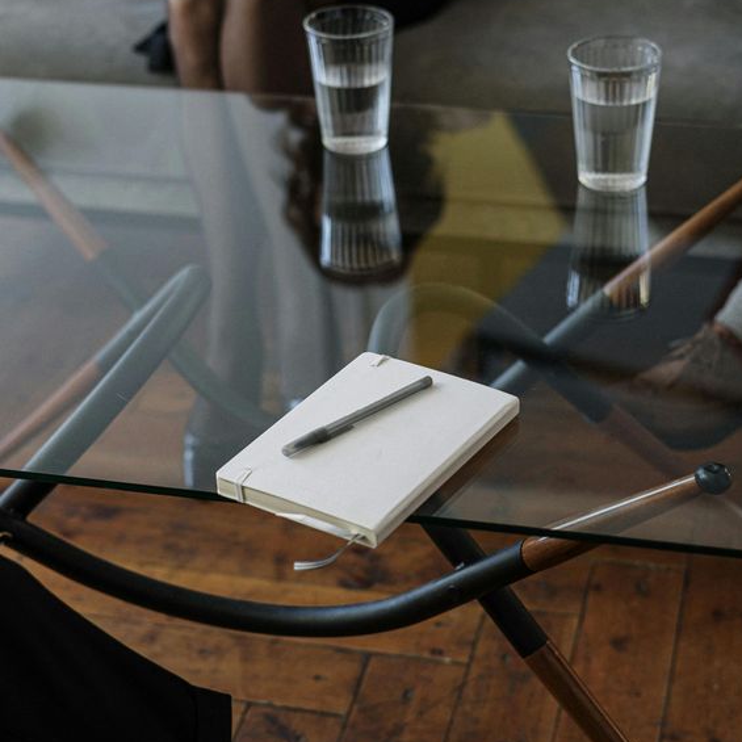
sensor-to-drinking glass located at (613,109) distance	1.82 m
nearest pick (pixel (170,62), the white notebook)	the white notebook
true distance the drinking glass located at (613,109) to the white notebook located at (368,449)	0.48 m
